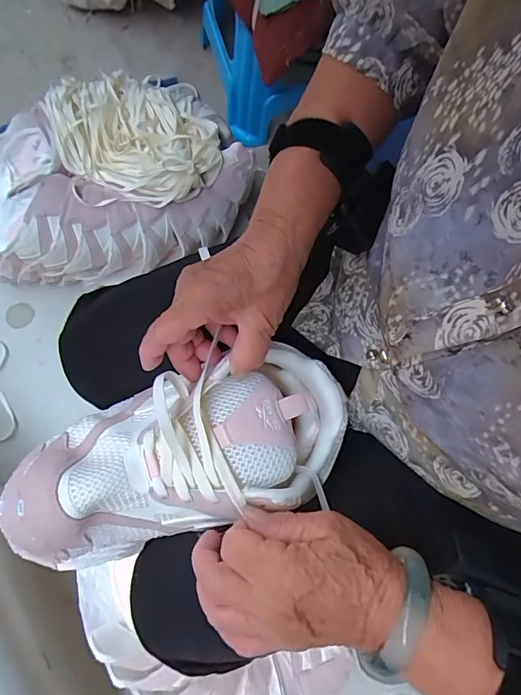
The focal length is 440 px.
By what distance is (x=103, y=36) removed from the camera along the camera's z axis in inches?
35.73

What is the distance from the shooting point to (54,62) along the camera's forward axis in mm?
925

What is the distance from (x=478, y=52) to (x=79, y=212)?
58.0 centimetres

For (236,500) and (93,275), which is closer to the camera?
(236,500)

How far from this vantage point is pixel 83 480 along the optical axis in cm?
29.7

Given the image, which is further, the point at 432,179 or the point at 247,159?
the point at 247,159

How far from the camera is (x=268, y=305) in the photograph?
28.2 centimetres

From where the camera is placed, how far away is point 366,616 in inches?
9.32

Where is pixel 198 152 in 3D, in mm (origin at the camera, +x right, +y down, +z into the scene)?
(-93, -291, 638)

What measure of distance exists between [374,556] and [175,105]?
70.4 cm

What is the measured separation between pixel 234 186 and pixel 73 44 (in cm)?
58.6

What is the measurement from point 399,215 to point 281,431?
163 mm

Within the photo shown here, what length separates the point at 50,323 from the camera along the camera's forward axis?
0.78 meters

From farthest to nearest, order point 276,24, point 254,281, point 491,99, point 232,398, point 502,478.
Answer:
point 276,24
point 232,398
point 254,281
point 502,478
point 491,99

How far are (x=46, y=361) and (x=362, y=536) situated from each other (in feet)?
2.20

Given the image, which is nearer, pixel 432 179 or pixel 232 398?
pixel 432 179

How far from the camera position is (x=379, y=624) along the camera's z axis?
0.24 meters

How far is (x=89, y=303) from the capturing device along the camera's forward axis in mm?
390

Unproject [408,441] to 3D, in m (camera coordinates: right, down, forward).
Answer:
(0.109, 0.069, 0.329)

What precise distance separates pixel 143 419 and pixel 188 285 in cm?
11.5

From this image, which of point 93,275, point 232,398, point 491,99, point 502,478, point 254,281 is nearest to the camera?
point 491,99

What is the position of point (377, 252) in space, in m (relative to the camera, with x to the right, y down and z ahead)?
(0.085, -0.070, 0.319)

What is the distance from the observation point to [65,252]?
66.8 centimetres
